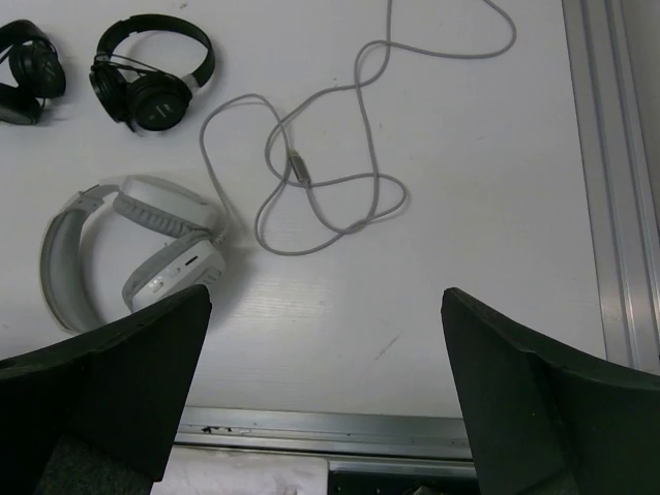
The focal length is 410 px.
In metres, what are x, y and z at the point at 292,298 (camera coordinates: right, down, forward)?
(-0.044, 0.059, 0.476)

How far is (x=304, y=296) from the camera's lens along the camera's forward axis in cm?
47.4

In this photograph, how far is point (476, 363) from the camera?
112 mm

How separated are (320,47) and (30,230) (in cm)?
46.0

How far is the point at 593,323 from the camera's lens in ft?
1.397

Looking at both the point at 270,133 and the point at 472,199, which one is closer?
the point at 472,199

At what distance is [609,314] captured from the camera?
1.402 ft

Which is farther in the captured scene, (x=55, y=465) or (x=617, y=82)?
(x=617, y=82)

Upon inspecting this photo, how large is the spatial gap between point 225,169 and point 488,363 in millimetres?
475

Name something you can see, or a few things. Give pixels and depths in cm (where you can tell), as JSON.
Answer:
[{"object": "earcups", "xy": [170, 252], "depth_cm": 41.6}, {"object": "thin grey cable", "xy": [299, 164]}]

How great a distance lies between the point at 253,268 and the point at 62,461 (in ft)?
1.372

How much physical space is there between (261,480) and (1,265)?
0.437 meters

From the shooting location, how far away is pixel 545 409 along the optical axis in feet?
0.244

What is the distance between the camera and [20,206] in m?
0.555

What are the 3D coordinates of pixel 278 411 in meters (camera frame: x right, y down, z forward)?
(-0.057, 0.182, 0.451)

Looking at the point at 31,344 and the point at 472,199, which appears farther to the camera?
the point at 31,344

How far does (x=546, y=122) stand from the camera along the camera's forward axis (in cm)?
48.0

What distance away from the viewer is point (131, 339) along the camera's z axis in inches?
3.80
